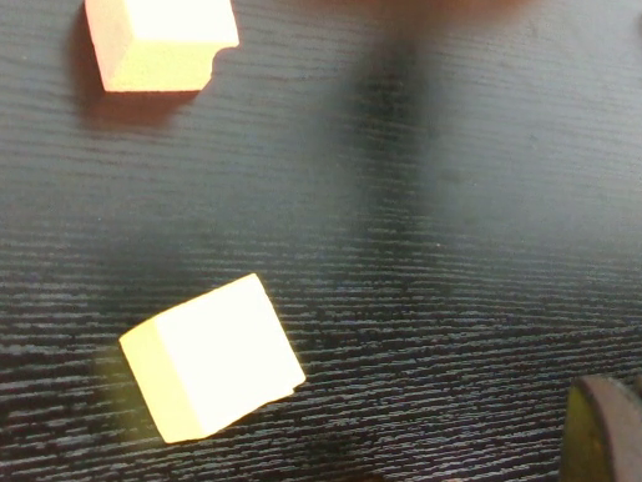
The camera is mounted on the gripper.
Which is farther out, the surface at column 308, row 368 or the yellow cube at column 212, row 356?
surface at column 308, row 368

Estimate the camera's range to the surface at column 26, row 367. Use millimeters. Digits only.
226

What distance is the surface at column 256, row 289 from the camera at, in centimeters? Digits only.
23.2

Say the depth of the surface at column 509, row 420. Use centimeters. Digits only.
31.0

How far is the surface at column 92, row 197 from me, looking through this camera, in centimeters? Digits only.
25.1

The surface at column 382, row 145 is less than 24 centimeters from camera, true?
No.

